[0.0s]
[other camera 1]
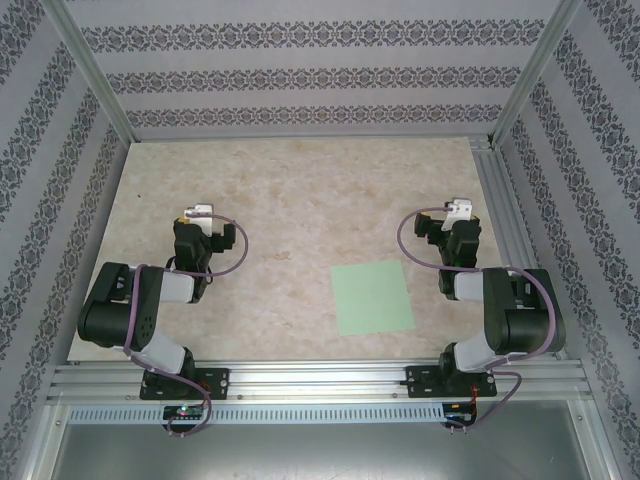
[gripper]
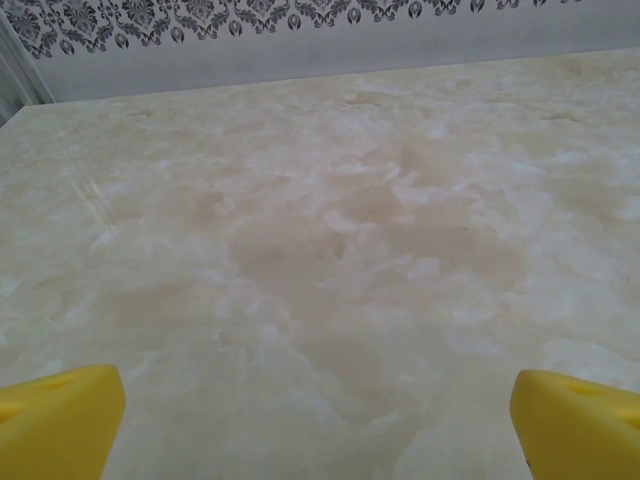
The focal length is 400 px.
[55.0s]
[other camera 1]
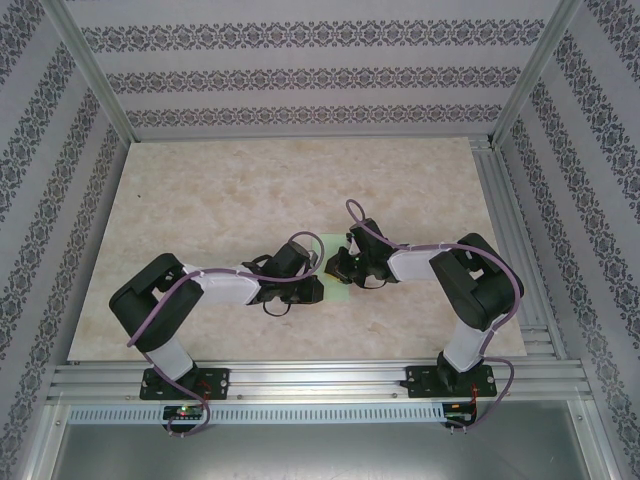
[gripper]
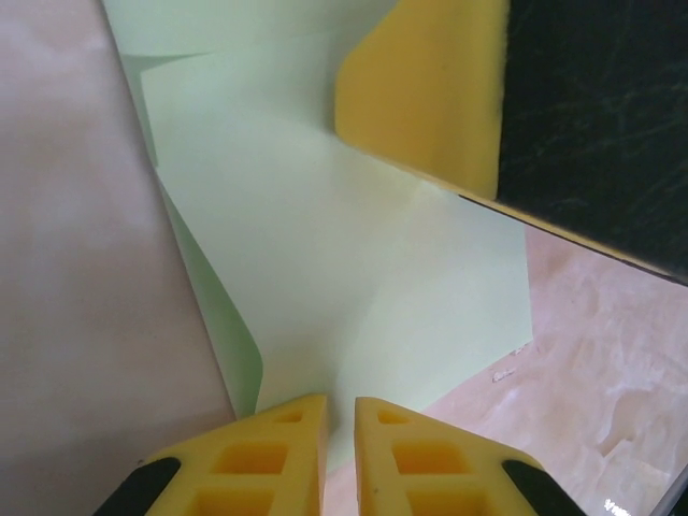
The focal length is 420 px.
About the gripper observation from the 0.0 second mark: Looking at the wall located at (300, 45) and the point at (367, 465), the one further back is the wall located at (300, 45).
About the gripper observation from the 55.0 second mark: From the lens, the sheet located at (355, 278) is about 3.8 inches away.
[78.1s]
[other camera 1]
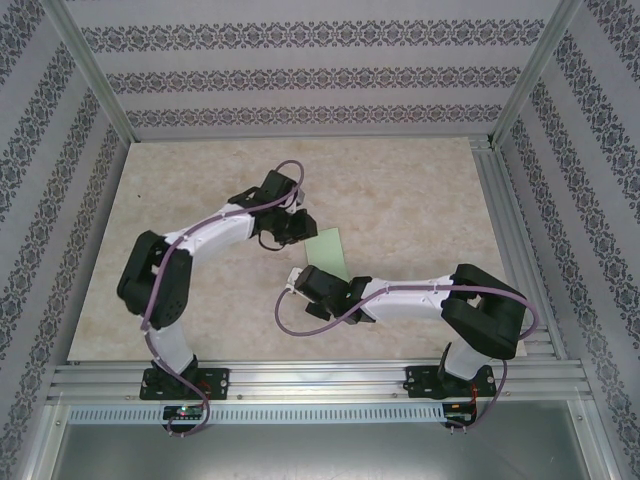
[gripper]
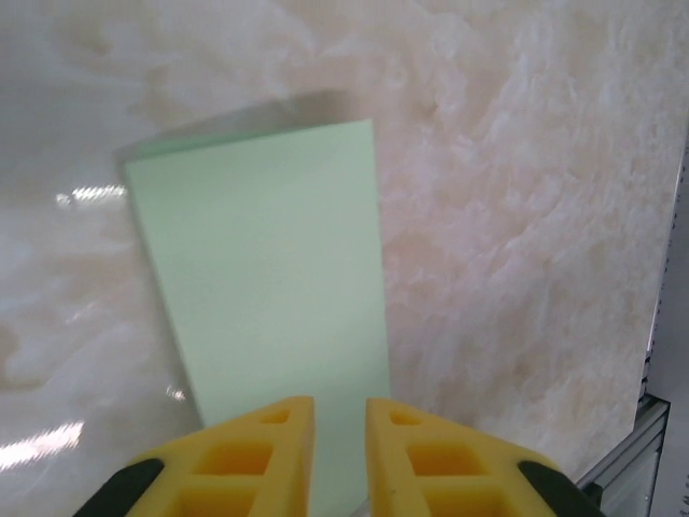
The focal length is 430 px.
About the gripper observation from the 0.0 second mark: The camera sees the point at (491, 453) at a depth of 6.0 inches.
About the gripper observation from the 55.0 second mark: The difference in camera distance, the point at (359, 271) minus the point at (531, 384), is -1.8 inches.
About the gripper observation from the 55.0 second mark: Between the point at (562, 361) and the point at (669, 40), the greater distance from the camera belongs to the point at (562, 361).
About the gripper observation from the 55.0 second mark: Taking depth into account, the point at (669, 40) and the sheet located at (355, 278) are 2.6 inches apart.
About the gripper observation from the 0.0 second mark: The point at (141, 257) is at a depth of 9.7 inches.
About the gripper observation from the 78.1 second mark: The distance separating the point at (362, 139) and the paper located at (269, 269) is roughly 2.6 inches.
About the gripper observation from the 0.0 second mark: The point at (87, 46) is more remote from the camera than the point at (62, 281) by 6.6 inches.
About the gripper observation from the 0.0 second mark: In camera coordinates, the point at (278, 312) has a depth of 8.2 inches.
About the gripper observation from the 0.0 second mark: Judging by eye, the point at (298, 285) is 8.6 inches from the camera.
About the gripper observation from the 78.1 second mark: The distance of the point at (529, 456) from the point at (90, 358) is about 5.6 inches.
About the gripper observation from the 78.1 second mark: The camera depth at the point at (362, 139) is 7.0 inches.
